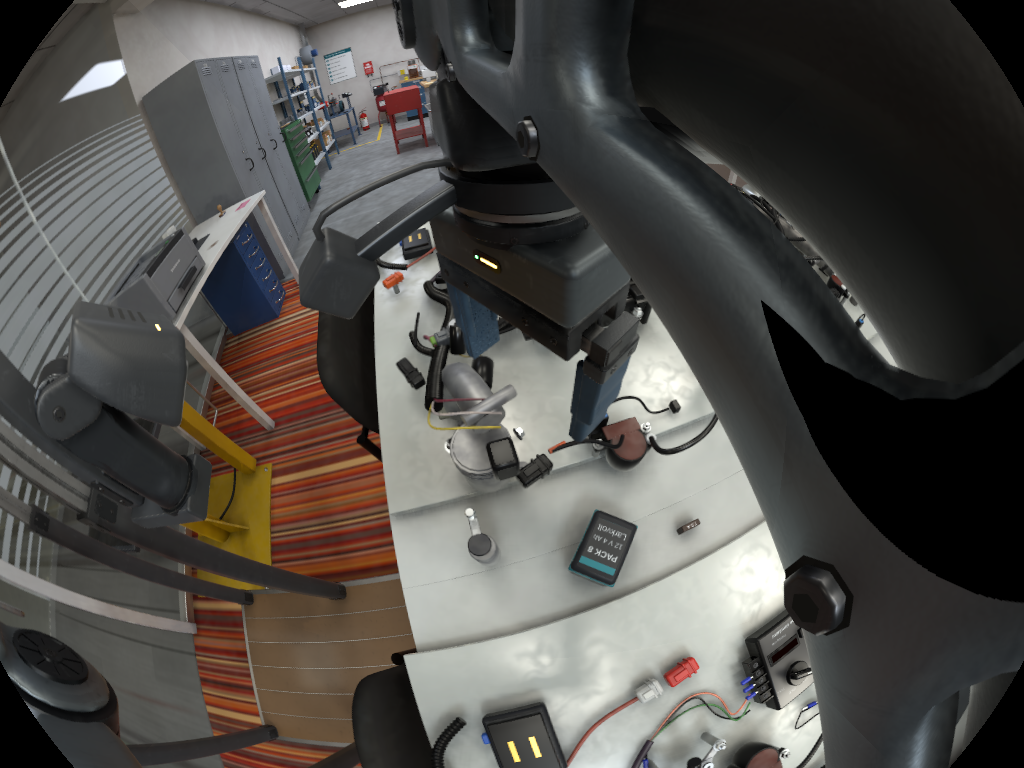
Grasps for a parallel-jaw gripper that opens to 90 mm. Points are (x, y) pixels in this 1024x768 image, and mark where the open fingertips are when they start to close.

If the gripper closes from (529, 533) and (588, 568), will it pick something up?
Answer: No

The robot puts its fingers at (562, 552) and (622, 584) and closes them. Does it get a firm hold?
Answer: Yes

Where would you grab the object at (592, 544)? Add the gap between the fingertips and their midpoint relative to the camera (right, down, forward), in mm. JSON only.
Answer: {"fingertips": [[571, 538], [628, 562]], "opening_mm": 79, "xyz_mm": [110, 208, 395]}

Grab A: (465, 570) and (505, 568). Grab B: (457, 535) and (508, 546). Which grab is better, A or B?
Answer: B

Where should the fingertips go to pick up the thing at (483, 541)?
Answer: [[460, 537], [501, 534]]

